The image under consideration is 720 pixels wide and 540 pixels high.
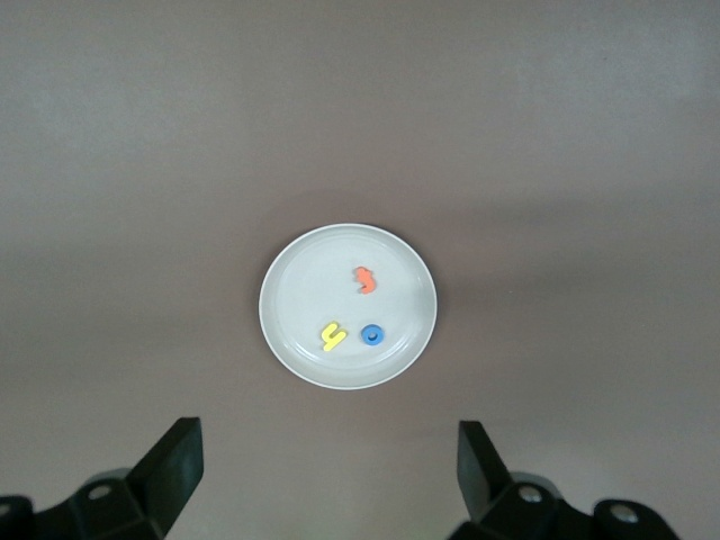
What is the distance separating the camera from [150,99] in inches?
17.22

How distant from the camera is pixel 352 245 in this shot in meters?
0.485

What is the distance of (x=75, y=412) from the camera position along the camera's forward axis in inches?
21.01

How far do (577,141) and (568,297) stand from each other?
18.1 centimetres

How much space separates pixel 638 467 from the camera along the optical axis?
23.50 inches

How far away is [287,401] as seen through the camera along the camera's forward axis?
543 millimetres

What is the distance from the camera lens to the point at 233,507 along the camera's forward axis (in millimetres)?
585

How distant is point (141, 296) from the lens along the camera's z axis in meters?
0.495

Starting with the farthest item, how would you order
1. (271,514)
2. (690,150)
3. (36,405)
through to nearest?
(271,514) → (36,405) → (690,150)

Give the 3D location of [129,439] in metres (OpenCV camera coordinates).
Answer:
(-0.296, 0.213, 0.548)

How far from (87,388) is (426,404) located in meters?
0.419

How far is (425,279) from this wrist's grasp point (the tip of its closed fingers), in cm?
33.8

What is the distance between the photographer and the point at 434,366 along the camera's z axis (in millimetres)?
539

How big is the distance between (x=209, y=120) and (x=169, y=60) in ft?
0.220

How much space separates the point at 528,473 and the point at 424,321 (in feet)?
0.905

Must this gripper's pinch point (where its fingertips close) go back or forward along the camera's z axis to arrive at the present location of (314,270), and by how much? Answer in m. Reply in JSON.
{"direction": "forward", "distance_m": 0.329}

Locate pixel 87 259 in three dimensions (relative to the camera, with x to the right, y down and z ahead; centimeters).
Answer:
(-30.6, -1.4, 48.0)

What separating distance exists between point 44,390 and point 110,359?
95 mm

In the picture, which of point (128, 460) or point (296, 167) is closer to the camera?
point (296, 167)

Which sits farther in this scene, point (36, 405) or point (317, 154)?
point (36, 405)

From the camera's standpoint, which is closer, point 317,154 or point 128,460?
point 317,154

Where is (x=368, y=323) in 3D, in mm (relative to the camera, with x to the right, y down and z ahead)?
(7, 61, 514)

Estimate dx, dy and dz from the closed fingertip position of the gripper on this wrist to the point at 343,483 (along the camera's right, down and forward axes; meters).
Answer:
(-0.015, 0.224, 0.418)

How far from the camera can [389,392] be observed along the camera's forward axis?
54.6 centimetres

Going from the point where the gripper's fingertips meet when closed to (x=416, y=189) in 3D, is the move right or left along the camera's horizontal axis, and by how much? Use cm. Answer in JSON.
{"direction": "right", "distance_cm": 7.0}

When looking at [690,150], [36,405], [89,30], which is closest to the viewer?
[89,30]

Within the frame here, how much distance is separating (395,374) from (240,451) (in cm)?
23.2
